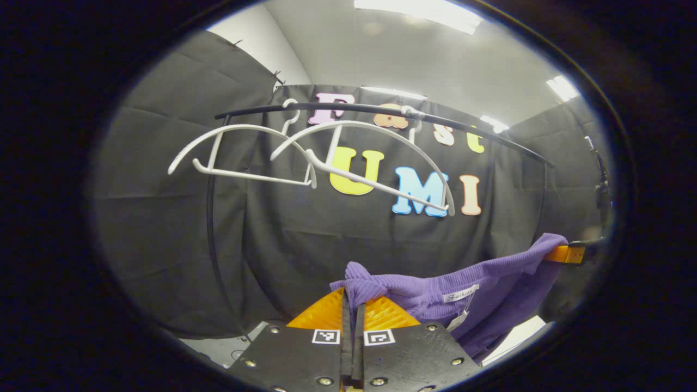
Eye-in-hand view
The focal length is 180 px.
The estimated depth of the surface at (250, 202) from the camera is 35 in.
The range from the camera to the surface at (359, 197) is 36 in.
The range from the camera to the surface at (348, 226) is 35 in.
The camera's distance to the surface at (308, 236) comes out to 36 in.
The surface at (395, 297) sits 5 in from the camera.
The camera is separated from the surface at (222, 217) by 29 in.
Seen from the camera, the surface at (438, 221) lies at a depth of 33 in.
